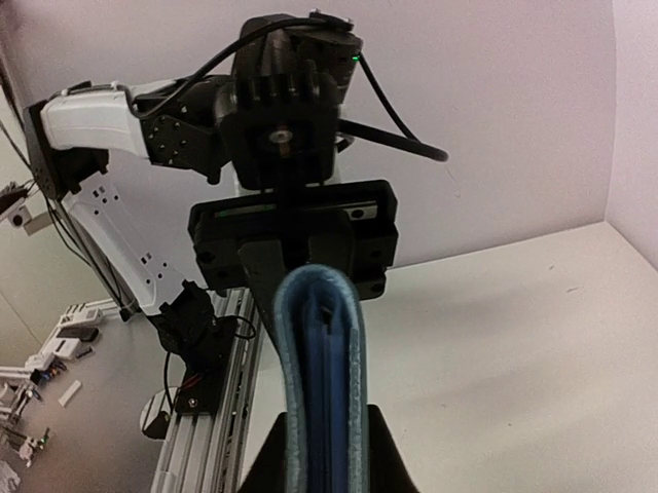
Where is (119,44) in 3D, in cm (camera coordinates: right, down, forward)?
(-32.0, -32.2, 43.4)

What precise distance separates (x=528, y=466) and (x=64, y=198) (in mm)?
614

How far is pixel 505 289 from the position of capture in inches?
20.40

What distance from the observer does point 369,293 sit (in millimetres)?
199

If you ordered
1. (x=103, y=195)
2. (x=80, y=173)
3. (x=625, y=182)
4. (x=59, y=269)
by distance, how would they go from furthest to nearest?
(x=59, y=269) → (x=625, y=182) → (x=103, y=195) → (x=80, y=173)

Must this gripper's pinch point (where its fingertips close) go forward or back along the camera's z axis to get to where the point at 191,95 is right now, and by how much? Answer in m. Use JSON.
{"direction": "forward", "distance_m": 0.121}

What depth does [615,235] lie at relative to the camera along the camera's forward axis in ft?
1.728

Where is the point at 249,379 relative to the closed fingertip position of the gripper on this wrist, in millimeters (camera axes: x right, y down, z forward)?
(-109, 149, 411)

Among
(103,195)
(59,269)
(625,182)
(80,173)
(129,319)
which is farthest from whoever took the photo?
(59,269)

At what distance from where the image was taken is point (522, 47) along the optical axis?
0.434 meters

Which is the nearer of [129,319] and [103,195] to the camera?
[103,195]

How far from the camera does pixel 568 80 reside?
1.495 ft

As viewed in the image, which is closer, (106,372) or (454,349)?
(454,349)

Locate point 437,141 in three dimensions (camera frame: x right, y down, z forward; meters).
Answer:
(0.182, -0.167, 0.520)

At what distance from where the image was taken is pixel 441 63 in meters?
0.457

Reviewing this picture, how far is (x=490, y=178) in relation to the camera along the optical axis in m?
0.550

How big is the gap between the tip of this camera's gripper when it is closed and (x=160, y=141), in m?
0.224

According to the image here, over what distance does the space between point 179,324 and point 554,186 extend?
26.51 inches

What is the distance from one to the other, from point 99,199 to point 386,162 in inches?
16.46

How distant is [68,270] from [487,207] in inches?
52.84

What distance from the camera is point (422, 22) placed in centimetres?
42.5

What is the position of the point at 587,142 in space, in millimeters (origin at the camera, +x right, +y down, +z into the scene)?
(496, -196, 511)

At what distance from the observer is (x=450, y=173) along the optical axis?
1.796 ft

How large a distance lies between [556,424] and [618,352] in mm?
150

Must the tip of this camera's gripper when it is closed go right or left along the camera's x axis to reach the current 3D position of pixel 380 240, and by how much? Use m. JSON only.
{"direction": "right", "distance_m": 0.032}

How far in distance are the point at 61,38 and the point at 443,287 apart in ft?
2.588
